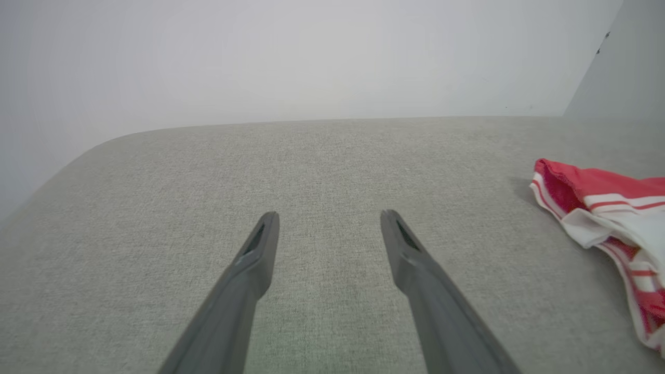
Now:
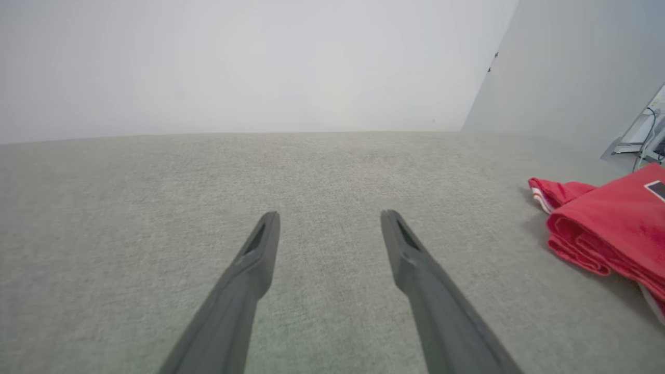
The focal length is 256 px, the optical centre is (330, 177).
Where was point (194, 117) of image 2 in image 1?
[308, 108]
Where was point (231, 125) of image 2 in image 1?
[336, 115]
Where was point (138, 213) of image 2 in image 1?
[307, 169]
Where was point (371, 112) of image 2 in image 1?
[464, 100]
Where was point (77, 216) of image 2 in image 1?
[268, 170]
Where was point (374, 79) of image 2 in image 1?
[469, 67]
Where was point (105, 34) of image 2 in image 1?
[251, 44]
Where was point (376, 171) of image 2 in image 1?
[481, 147]
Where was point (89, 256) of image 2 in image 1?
[287, 192]
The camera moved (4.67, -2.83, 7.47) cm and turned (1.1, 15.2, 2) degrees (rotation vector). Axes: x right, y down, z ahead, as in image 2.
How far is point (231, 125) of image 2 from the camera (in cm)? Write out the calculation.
Same point in image 1: (336, 115)
Lens distortion: small
Without the rotation = (336, 115) rotated by (-1.1, -15.2, -2) degrees = (265, 119)
Parallax in x = 265 - 231 = 34 px
Pixels from centre = 265 - 330 = -65 px
Depth = (focal length · move right - pixels from centre · move ahead) / parallax = (256 · 4.67 - (-65) · 7.47) / 34 = (1195.52 - (-485.55)) / 34 = 1681.07 / 34 = 49.4 cm
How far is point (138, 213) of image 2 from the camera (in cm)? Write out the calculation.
Same point in image 1: (307, 169)
Lens distortion: small
Without the rotation = (307, 169) rotated by (-1.1, -15.2, -2) degrees = (235, 176)
Parallax in x = 235 - 138 = 97 px
Pixels from centre = 235 - 330 = -95 px
Depth = (focal length · move right - pixels from centre · move ahead) / parallax = (256 · 4.67 - (-95) · 7.47) / 97 = (1195.52 - (-709.65)) / 97 = 1905.17 / 97 = 19.6 cm
